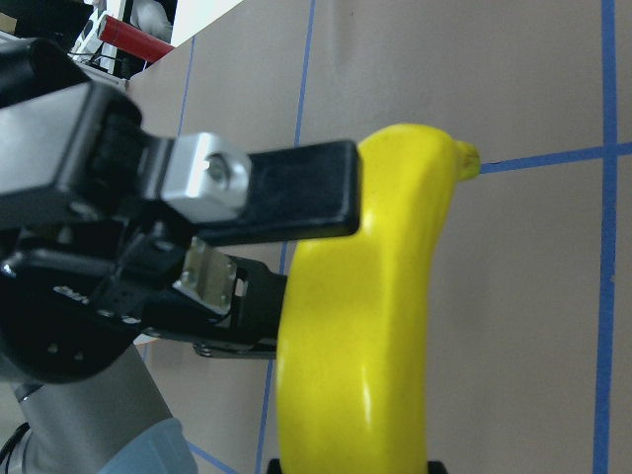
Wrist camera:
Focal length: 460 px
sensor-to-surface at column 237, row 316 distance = 18cm
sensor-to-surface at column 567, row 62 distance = 40cm
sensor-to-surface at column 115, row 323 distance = 17cm
